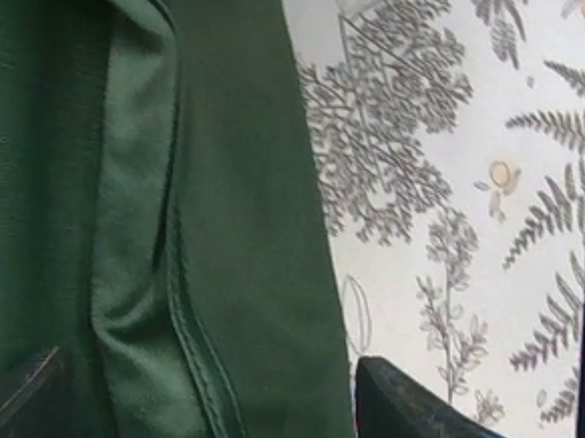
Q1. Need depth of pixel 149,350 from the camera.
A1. Depth: 16.1 cm.

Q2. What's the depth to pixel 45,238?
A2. Roughly 15.7 cm from the viewpoint.

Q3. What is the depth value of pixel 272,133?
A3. 18.5 cm from the camera.

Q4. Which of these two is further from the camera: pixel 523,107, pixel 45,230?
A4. The more distant is pixel 523,107.

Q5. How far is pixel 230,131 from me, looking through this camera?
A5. 17.7 cm or so.

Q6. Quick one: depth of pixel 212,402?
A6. 16.1 cm, roughly.

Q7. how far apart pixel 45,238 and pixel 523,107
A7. Somewhere around 15.8 cm.

